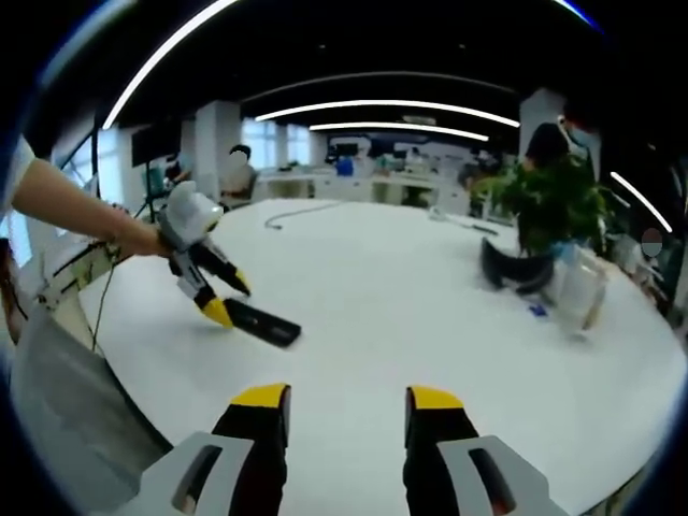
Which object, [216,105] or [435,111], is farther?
[435,111]

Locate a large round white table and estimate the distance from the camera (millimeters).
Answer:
(430,290), 391 millimeters

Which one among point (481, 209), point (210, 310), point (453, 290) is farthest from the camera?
point (481, 209)

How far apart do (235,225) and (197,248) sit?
0.544 m

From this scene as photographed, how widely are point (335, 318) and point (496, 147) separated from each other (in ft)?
16.493

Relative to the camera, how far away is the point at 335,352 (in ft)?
0.884

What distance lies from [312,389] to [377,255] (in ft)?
1.208

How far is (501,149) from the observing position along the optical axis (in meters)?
3.246

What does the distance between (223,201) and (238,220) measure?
1.637 meters

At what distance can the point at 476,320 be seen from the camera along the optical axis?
312 mm

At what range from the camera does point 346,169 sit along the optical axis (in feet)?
10.631

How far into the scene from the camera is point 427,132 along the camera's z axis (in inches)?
151.56

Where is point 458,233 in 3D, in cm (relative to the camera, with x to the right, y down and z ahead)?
(39.3, -14.2, 70.9)

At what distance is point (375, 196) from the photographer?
2.736 metres

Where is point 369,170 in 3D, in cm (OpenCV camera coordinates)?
(36.6, -155.6, 312.1)

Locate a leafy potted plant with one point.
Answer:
(553, 203)

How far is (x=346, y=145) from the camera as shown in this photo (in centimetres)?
443.9

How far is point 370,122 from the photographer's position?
415.3 centimetres

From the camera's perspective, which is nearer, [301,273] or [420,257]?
[301,273]
